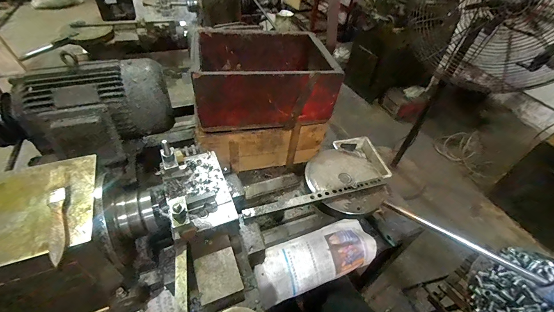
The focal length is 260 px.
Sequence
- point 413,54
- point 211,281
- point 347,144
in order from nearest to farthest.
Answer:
point 211,281, point 347,144, point 413,54

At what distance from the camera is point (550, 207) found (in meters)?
1.57

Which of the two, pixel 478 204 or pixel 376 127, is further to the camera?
pixel 376 127

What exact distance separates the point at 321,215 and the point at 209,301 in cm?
28.7

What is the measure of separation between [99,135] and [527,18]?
1432mm

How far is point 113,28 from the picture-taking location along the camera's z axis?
114.9 cm

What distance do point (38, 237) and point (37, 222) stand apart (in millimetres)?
24

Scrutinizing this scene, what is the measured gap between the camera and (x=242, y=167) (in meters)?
0.77

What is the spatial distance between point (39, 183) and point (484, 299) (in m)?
0.91

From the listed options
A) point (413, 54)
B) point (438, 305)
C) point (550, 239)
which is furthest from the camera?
point (413, 54)

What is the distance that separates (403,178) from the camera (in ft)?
5.84

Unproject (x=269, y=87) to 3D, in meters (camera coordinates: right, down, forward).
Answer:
(-0.017, -0.162, 0.618)

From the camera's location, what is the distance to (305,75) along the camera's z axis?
61.3cm

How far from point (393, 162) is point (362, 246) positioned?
137.7cm

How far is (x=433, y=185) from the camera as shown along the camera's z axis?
1.77 meters

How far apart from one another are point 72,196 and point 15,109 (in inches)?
15.00

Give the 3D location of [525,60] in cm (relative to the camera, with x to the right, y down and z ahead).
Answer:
(155.2, -59.2, 163.5)

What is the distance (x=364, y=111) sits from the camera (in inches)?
93.26

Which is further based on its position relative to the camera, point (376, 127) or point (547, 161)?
point (376, 127)

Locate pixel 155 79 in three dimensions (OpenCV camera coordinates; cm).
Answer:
(-29.1, -18.2, 62.6)

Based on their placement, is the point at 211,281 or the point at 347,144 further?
the point at 347,144

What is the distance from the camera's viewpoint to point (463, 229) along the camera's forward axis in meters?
1.65

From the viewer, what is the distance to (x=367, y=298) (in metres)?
1.23
